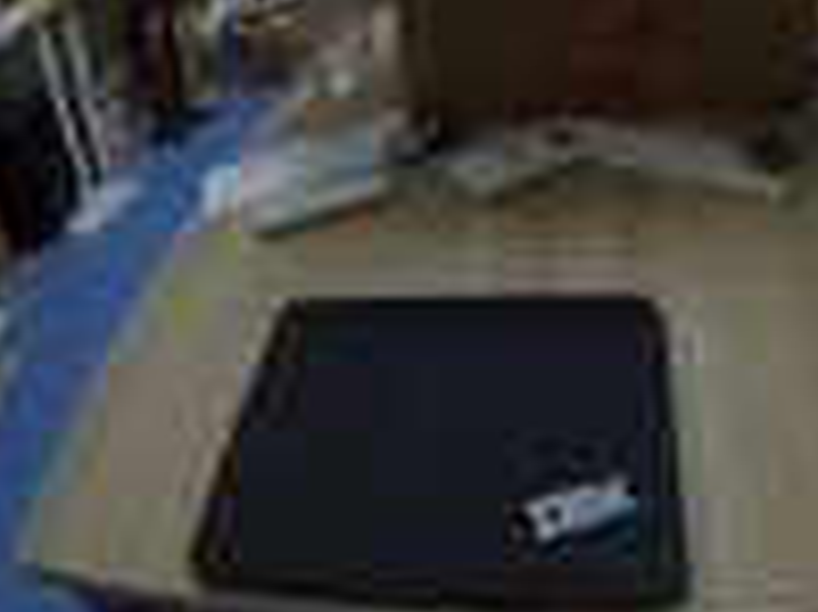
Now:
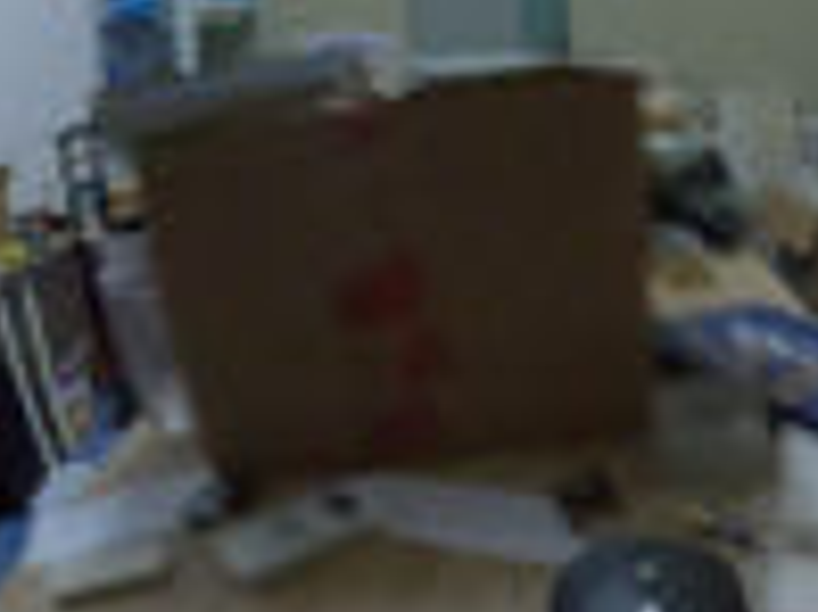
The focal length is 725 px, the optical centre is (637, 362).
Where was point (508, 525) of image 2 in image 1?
[708, 164]
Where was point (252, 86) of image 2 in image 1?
out of view
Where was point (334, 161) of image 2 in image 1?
out of view
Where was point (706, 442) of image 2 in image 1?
out of view
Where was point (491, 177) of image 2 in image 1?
out of view
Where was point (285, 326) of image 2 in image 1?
out of view
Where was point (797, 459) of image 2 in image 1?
out of view
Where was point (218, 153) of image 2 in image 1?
out of view
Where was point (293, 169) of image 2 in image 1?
out of view
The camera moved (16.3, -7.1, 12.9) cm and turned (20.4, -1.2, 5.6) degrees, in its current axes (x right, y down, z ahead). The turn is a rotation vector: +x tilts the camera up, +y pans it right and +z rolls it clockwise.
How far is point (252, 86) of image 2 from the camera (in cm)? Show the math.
In image 1: out of view, so can't triangulate
Estimated depth ≈ 47.8 cm
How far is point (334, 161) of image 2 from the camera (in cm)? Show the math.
In image 1: out of view, so can't triangulate
Estimated depth ≈ 48.1 cm
